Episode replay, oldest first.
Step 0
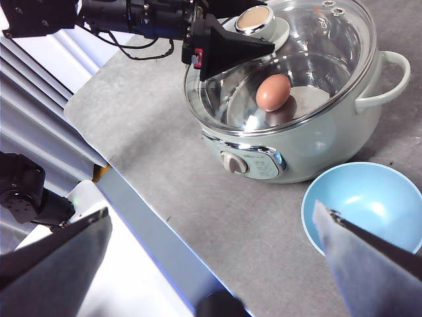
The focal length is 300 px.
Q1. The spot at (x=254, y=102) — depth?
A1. 47.0 centimetres

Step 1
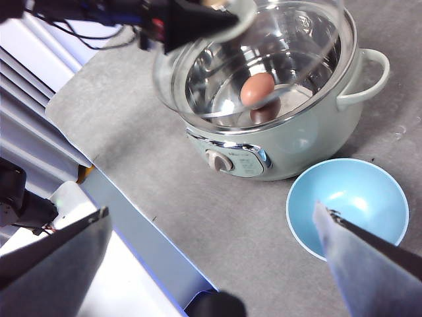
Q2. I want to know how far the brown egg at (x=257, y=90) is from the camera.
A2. 41.4 centimetres

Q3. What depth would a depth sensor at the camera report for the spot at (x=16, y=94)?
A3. 139.5 centimetres

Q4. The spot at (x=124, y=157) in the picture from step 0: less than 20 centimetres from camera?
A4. no

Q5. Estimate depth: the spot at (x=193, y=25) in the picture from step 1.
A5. 33.9 centimetres

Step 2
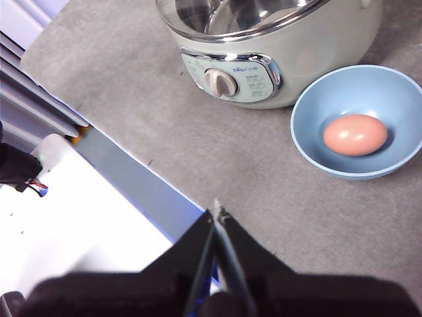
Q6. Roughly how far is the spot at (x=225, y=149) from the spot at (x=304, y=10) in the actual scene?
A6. 18.8 centimetres

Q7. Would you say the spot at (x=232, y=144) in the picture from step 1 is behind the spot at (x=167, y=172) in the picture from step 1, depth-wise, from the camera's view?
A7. no

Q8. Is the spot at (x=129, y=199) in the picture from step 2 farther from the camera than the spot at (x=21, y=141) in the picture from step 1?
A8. no

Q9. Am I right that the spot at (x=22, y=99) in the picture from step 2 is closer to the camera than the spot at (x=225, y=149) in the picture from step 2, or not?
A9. no

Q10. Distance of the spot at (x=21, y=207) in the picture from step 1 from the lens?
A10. 48.2 centimetres

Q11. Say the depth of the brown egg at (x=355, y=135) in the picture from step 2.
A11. 29.4 centimetres

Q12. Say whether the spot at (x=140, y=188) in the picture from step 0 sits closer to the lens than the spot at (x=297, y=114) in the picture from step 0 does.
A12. no

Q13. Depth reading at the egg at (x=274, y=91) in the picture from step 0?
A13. 41.2 centimetres

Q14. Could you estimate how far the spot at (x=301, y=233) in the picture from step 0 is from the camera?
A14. 38.3 centimetres

